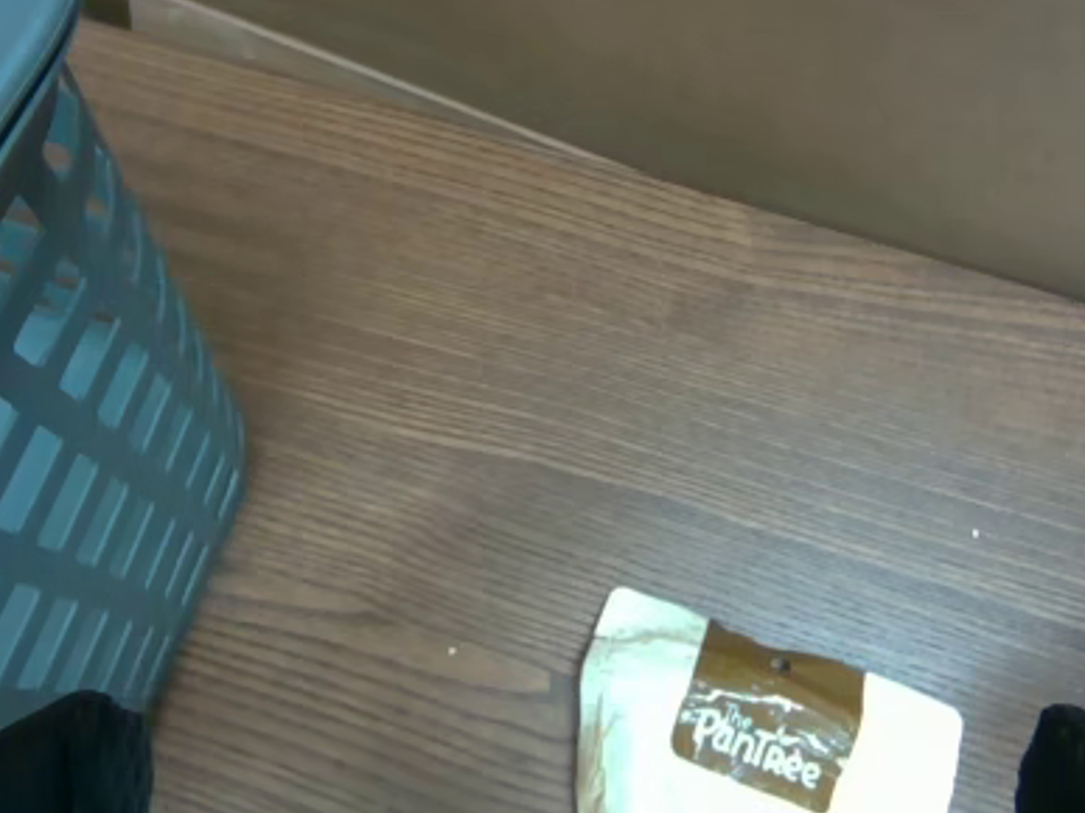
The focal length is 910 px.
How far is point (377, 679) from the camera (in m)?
0.39
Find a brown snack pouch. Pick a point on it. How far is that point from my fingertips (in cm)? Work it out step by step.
Where the fingertips would meet: pixel (565, 747), depth ~ 9.5 cm
Brown snack pouch: pixel (769, 761), depth ~ 35.6 cm
Ahead = object depth - fingertip depth = 35.6 - 9.5 = 26.1 cm
Right of the fingertips ~ 7.7 cm
Down from the fingertips ~ 9.8 cm
Distance = sqrt(ahead**2 + right**2 + down**2) = sqrt(26.1**2 + 7.7**2 + 9.8**2) = 28.9 cm
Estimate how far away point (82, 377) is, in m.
0.23
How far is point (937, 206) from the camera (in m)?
0.45
